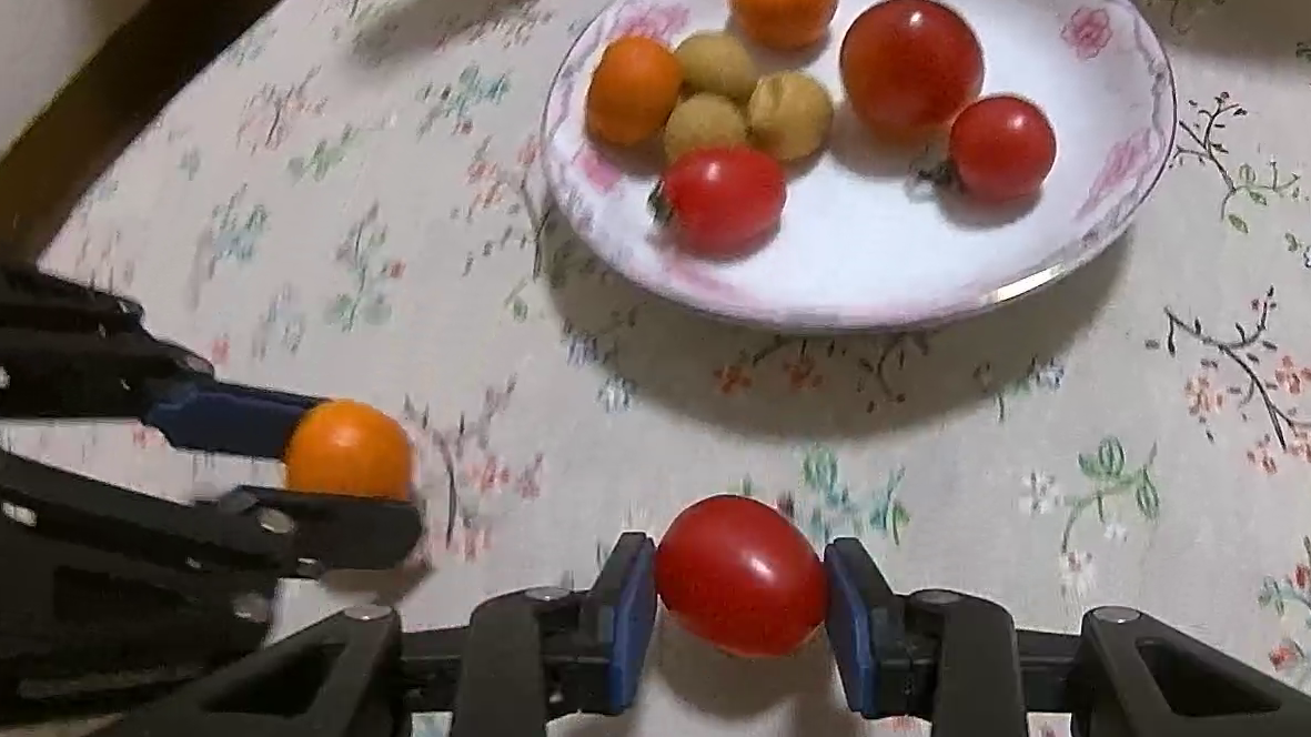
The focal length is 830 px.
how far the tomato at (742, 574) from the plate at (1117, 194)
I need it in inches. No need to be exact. 5
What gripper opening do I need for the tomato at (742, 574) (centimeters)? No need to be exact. 3
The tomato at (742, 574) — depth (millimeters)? 131
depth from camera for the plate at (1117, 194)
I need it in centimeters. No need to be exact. 19
